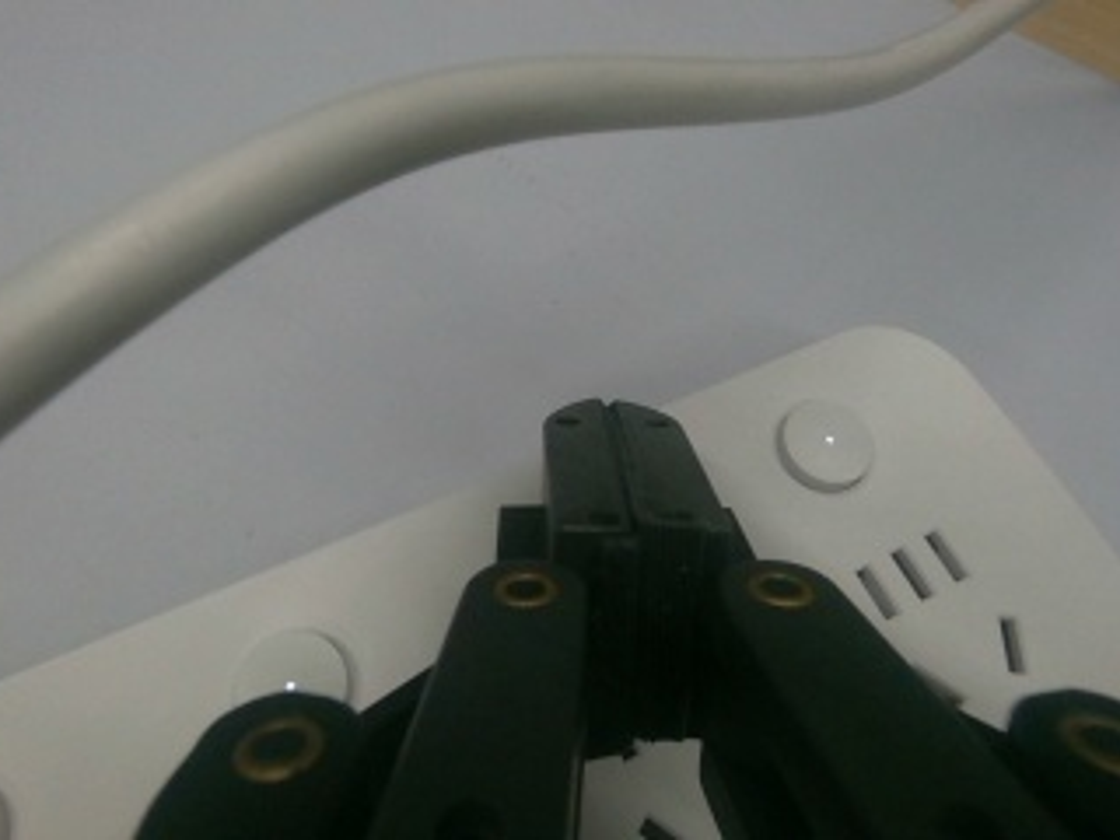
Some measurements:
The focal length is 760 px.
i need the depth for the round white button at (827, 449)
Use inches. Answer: The round white button at (827, 449) sits about 4.7 inches away.
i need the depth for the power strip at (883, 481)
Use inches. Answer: The power strip at (883, 481) sits about 4.6 inches away.
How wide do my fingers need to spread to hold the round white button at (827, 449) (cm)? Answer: 1.4 centimetres or so.
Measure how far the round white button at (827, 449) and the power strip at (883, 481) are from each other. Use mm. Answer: ~10 millimetres
